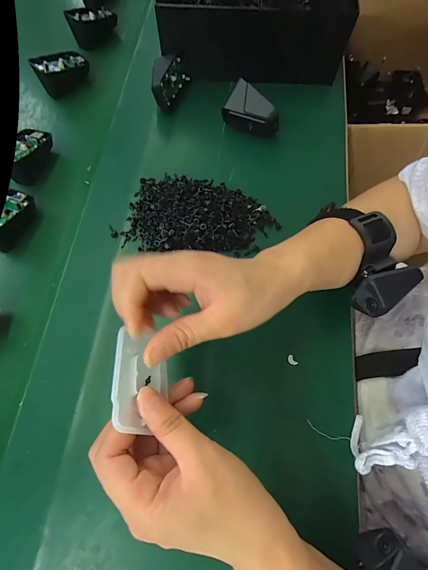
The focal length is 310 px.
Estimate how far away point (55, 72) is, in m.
0.413
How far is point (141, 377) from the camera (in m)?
0.202
